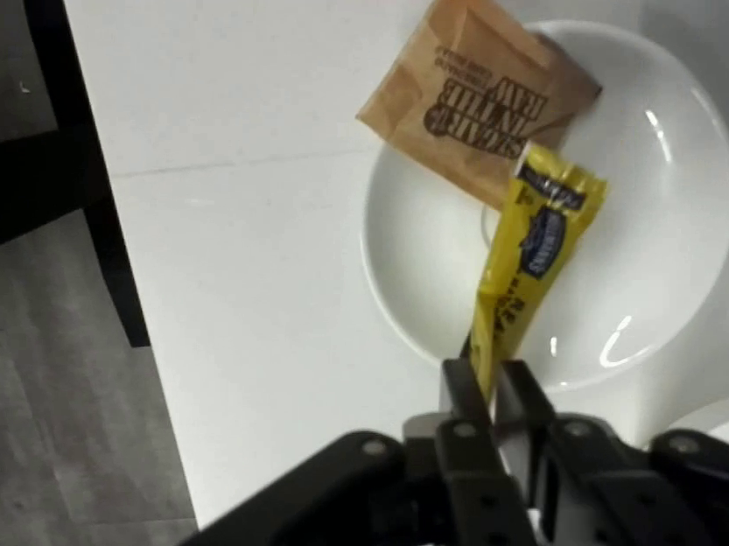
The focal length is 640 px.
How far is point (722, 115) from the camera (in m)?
0.213
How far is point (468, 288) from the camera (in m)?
0.229
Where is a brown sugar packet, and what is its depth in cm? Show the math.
Pixel: (483, 90)
Edge pixels: (404, 45), (544, 145)
Span in pixels = √((544 - 404)² + (145 - 45)²) = 172 px
Real span ≈ 5.5 cm
Distance from the camera = focal length × real span / span in pixels = 640 × 5.5 / 172 = 20.5 cm
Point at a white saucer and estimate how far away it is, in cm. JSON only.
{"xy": [650, 141], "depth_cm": 20.8}
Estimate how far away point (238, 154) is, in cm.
22.4
